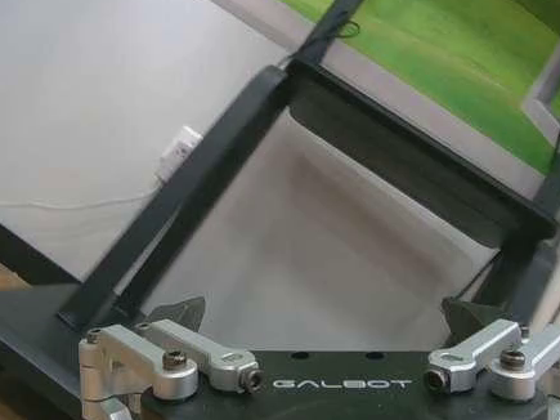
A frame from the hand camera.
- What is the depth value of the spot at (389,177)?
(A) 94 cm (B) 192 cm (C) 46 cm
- (A) 94 cm
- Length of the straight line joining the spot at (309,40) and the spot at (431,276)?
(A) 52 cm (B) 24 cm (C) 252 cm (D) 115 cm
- (A) 52 cm
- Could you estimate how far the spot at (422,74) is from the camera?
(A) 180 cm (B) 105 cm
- (B) 105 cm
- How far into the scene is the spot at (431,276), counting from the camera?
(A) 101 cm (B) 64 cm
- (A) 101 cm
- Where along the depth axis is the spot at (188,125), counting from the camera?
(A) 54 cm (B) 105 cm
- (B) 105 cm
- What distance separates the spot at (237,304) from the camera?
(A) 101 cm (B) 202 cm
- (A) 101 cm
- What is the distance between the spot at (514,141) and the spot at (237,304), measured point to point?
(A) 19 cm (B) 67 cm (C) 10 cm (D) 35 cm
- (B) 67 cm
